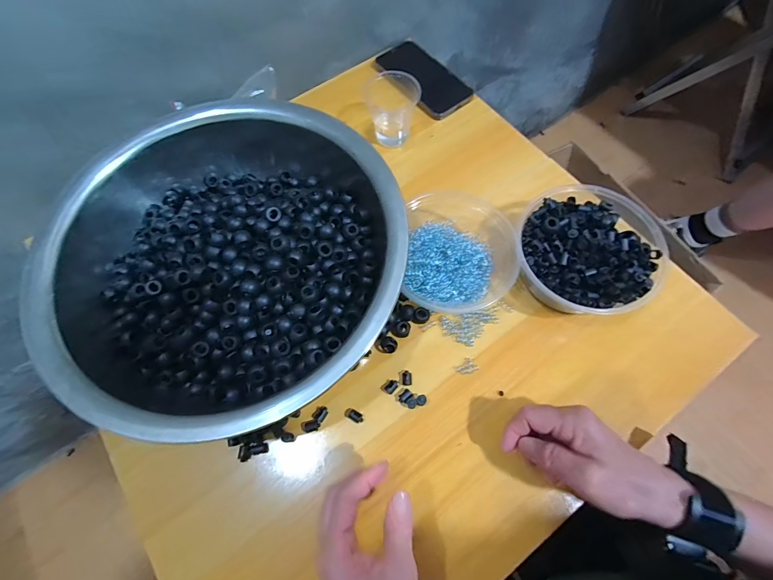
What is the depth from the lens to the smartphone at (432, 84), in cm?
52.9
